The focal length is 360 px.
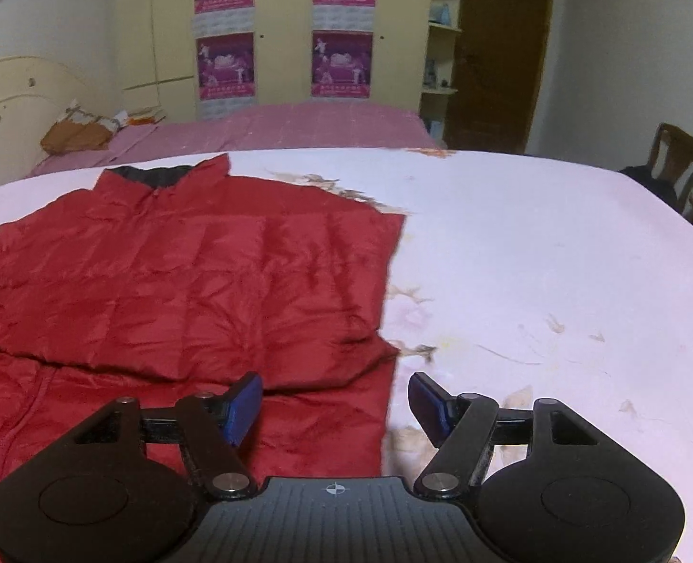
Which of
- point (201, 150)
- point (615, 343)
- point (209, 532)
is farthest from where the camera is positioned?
point (201, 150)

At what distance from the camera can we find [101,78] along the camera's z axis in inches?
62.41

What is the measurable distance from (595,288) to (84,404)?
41.7 cm

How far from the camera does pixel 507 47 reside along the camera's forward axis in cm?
222.8

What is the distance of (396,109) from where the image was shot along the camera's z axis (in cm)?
173.4

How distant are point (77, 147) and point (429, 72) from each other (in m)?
2.424

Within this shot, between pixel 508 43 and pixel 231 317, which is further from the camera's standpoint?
pixel 508 43

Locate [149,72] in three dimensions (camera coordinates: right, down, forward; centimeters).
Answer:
(-131.7, -143.8, 184.9)

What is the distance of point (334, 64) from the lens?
1987mm

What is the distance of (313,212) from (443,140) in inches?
111.18

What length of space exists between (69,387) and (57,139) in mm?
1825

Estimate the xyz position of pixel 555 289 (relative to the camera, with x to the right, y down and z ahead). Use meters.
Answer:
(0.185, 0.005, 0.279)

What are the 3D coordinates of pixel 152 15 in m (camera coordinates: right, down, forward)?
(-1.238, -1.756, 1.585)

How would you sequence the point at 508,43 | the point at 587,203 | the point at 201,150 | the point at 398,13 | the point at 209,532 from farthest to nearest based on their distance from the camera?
the point at 508,43
the point at 398,13
the point at 201,150
the point at 587,203
the point at 209,532

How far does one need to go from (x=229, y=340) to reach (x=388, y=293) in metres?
0.123

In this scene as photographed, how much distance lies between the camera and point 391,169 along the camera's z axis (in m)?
0.446

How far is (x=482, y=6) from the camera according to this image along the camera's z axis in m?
2.009

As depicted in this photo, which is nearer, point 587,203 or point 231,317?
point 231,317

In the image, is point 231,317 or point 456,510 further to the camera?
point 231,317

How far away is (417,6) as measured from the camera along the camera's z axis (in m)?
1.729

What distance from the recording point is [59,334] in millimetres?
186

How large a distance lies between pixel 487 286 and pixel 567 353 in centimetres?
8.7

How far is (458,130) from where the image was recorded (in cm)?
272.1
